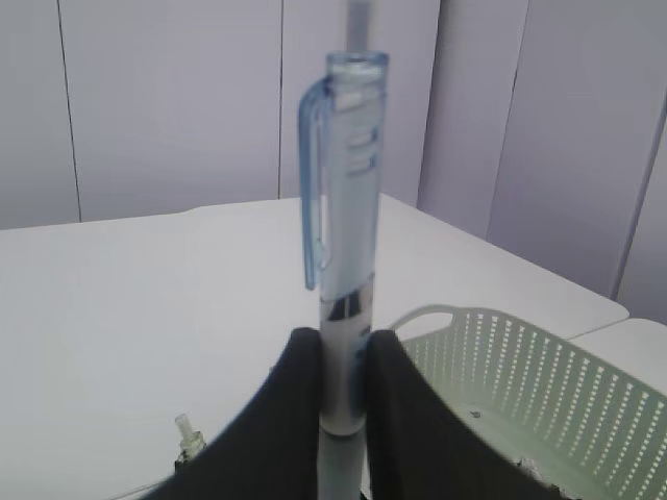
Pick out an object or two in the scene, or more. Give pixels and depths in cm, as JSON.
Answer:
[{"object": "pen", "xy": [346, 240], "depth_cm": 9.6}]

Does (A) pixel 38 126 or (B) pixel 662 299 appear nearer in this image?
(B) pixel 662 299

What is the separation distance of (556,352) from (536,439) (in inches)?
2.96

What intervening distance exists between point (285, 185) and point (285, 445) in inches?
43.24

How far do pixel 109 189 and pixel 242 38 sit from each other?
0.388 meters

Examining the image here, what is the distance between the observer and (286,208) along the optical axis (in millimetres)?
970

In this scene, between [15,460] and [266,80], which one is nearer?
[15,460]

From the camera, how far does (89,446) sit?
394mm

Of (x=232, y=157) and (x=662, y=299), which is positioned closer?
(x=662, y=299)

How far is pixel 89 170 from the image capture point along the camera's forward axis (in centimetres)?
96.7

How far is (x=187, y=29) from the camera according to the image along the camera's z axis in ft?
3.130

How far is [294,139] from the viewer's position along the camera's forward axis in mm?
1126

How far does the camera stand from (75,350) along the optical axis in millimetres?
510

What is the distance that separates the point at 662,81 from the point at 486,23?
42.9 centimetres

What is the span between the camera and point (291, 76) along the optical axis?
3.519 feet

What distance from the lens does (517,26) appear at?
102.9 cm

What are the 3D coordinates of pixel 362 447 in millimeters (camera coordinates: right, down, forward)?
(7, 51, 122)

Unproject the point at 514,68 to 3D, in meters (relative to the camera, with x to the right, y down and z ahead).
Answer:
(0.368, -0.336, 1.054)
